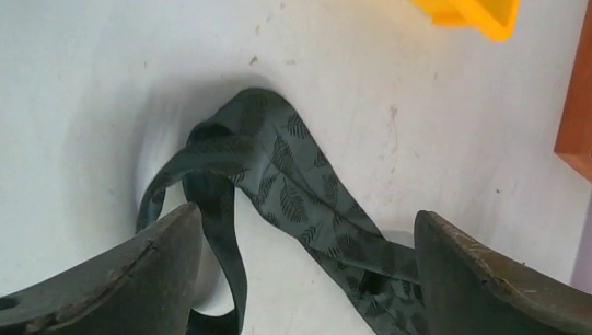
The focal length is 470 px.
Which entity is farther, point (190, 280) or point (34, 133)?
point (34, 133)

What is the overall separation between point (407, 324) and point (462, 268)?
363 mm

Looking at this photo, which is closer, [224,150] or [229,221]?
[224,150]

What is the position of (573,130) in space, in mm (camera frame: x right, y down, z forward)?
(397, -52, 653)

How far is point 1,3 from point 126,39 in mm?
57

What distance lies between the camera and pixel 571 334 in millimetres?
59

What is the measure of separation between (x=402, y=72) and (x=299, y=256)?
0.183 meters

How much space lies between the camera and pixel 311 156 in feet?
1.089

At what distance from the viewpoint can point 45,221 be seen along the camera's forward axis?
237 millimetres

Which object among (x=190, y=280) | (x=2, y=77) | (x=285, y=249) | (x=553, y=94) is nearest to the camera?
(x=190, y=280)

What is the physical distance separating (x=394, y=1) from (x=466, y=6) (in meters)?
0.061

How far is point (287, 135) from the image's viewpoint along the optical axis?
12.22 inches

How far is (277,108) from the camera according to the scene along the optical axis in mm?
301

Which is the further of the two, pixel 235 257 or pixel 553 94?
pixel 553 94

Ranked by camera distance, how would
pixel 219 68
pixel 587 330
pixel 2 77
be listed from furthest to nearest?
pixel 219 68 > pixel 2 77 > pixel 587 330

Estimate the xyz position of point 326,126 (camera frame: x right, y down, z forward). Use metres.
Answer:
(0.023, -0.031, 0.357)

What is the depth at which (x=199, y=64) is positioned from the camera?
280 millimetres

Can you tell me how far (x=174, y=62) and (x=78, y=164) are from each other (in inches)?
3.00

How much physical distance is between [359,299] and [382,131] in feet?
0.474

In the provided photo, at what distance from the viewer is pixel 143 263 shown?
0.332ft

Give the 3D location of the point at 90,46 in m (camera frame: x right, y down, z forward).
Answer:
(-0.103, -0.061, 0.239)

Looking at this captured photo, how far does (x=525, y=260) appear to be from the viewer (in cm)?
65.6

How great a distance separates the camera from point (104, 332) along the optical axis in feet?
0.270
